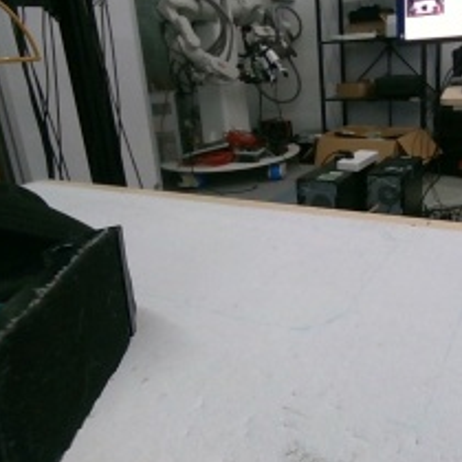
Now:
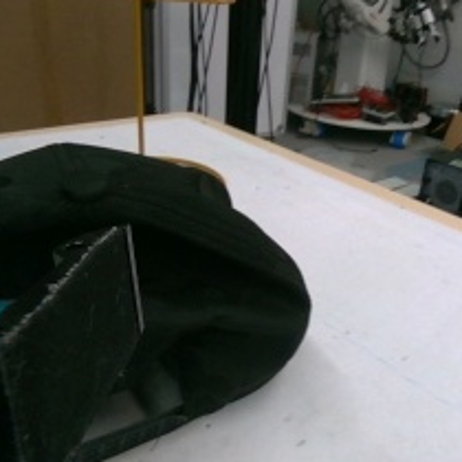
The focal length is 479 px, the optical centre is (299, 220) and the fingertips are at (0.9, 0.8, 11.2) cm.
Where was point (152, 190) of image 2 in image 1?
out of view
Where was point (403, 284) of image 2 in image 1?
[238, 258]
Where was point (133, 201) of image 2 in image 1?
out of view
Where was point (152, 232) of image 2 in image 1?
out of view
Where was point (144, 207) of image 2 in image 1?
out of view
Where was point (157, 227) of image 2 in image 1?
out of view
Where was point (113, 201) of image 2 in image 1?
out of view
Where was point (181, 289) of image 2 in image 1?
[2, 269]
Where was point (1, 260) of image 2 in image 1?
out of view
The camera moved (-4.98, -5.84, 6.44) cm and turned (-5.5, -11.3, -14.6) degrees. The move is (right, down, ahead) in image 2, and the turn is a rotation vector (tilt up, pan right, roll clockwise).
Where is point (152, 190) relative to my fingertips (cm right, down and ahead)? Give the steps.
In image 1: out of view, so can't triangulate
Estimated depth: about 18.8 cm
Right of the camera = (x - centre x) * depth / focal length = (152 - 299) * 18.8 / 479 = -5.8 cm
Down from the camera = (y - centre y) * depth / focal length = (190 - 220) * 18.8 / 479 = -1.2 cm
From the fingertips = (right, down, depth) - fingertips = (-5.8, -1.2, 18.8) - (0.9, 0.8, 11.2) = (-6.7, -2.0, 7.6) cm
Would closing now pinch that exact spot? no
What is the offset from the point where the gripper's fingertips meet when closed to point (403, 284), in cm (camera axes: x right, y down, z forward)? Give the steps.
In image 1: (238, 258)
Lens distortion: small
Without the rotation = (238, 258) rotated by (5.5, 11.3, 14.6) degrees = (330, 208)
Disparity in y = 208 - 284 = -76 px
Pixels from centre = 208 - 220 = -12 px
Depth = (focal length * move down - pixels from centre * move ahead) / disparity = (479 * (-5.84) - (-12) * 6.44) / (-76) = (-2797.36 - (-77.28)) / (-76) = -2720.08 / (-76) = 35.8 cm
Right of the camera = (x - centre x) * depth / focal length = (403 - 299) * 35.8 / 479 = 7.8 cm
Down from the camera = (y - centre y) * depth / focal length = (284 - 220) * 35.8 / 479 = 4.8 cm
From the fingertips = (right, down, depth) - fingertips = (7.8, 4.8, 35.8) - (0.9, 0.8, 11.2) = (6.9, 4.0, 24.6) cm
Would closing now pinch that exact spot? no
